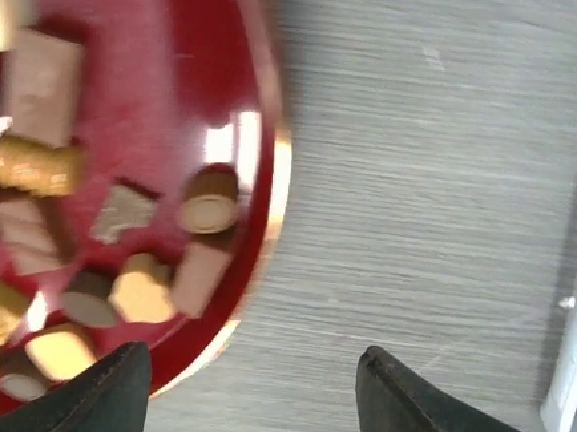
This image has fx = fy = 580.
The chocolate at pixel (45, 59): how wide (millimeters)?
25 millimeters, roughly.

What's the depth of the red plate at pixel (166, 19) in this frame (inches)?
Roughly 7.5 inches.

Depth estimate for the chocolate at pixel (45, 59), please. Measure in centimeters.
I'd estimate 18.3 centimeters.

